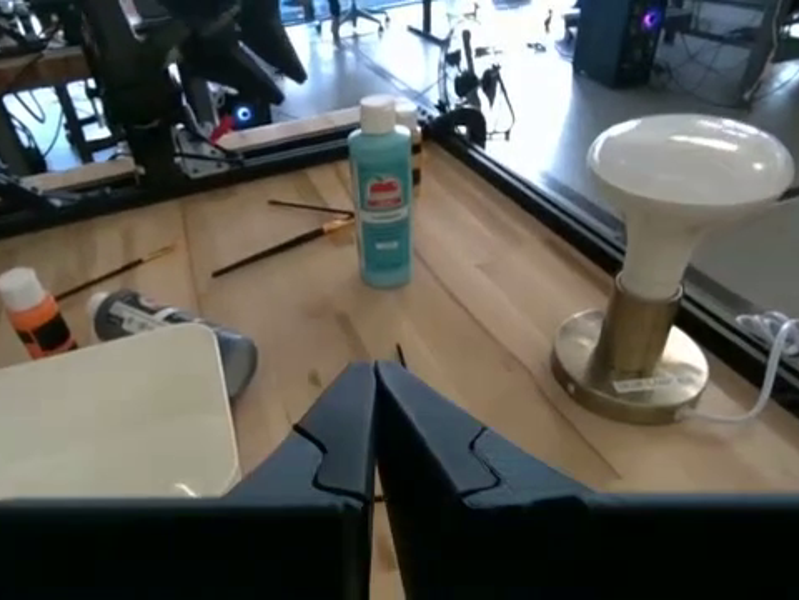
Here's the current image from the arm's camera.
State the lateral offset of the small orange bottle at pixel column 32, row 310 with respect to the gripper tips. Left by 227 millimetres
How far ahead along the tool axis is the small orange bottle at pixel column 32, row 310 from the TCP? 265 millimetres
Depth of the teal bottle at pixel column 380, row 142 from the viewer? 414 millimetres
